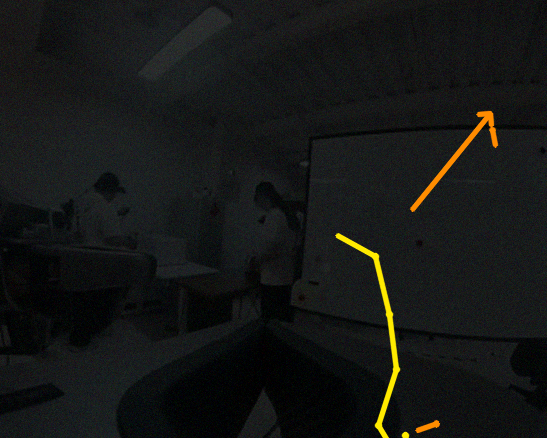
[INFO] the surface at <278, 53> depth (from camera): 2.34 meters.
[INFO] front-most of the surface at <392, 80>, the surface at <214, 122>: The surface at <392, 80>.
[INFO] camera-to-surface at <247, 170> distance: 4.64 meters.
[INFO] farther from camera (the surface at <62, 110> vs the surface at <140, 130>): The surface at <140, 130>.
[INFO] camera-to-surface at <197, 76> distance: 2.63 meters.
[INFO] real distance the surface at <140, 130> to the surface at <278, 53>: 2.19 meters.
